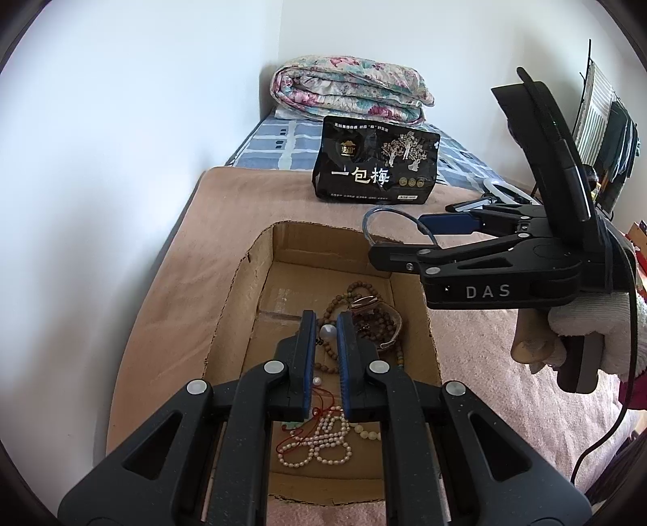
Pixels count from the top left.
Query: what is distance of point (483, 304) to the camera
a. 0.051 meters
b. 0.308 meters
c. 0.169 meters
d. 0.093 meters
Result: d. 0.093 meters
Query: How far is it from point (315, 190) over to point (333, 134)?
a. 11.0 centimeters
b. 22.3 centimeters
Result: a. 11.0 centimeters
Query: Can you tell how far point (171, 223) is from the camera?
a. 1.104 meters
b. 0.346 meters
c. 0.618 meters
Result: b. 0.346 meters
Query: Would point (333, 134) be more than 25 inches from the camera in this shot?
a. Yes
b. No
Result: b. No
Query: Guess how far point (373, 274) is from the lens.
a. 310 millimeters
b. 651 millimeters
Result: a. 310 millimeters
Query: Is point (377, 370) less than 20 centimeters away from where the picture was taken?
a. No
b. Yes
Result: b. Yes
